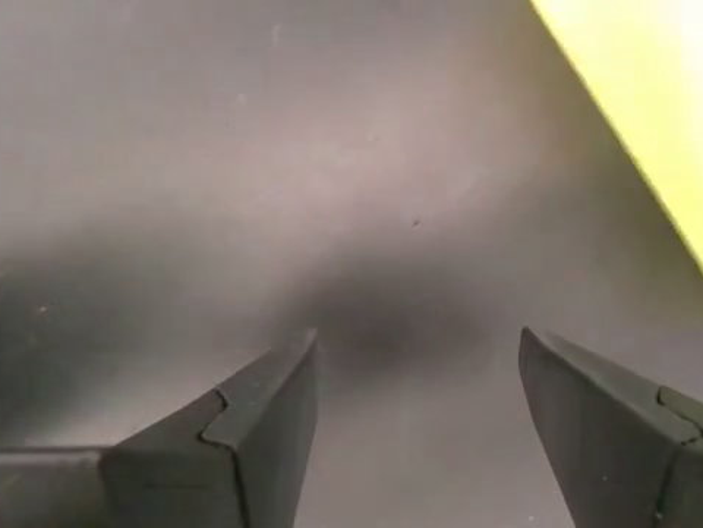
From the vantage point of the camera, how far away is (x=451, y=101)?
178 mm

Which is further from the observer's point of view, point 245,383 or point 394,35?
point 394,35

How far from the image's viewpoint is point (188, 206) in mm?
178

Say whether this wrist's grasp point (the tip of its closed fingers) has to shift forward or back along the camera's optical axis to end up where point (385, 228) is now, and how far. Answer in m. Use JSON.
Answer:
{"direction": "forward", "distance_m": 0.069}

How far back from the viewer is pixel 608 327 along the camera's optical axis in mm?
176

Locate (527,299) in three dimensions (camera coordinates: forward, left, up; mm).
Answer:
(176, -67, -14)

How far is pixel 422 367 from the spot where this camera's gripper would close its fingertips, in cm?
7.1

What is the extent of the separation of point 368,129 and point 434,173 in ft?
0.097

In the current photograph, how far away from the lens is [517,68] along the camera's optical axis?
0.178 meters

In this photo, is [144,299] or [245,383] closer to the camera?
[245,383]

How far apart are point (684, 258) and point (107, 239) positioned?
21.9 cm

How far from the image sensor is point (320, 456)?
0.176 metres

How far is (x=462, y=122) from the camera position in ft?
0.584

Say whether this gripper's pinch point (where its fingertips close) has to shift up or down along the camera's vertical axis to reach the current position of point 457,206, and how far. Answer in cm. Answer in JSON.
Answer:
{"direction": "up", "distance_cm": 4.2}

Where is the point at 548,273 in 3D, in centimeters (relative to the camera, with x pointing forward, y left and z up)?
(17.6, -7.5, -0.4)

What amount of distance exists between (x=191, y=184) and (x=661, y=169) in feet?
0.585

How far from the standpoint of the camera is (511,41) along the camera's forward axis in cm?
17.9

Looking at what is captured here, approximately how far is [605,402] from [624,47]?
15.9 centimetres

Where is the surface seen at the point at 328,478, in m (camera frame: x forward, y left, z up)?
(0.176, 0.008, -0.080)

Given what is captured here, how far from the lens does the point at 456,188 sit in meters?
0.177

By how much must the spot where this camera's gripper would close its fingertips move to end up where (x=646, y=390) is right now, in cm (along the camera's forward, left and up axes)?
(-3.8, -2.9, 0.1)

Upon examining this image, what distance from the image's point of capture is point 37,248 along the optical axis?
179mm

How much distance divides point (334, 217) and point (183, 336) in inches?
2.77

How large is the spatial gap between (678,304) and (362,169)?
0.133 metres
